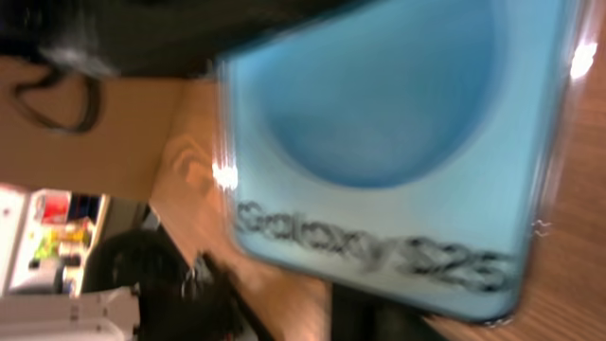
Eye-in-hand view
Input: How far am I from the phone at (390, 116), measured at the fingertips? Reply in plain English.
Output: Measured from the fingertips, the phone at (390, 116) is 5.9 cm away.
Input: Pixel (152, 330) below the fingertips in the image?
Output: Yes.
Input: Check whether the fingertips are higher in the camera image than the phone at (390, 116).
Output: No.
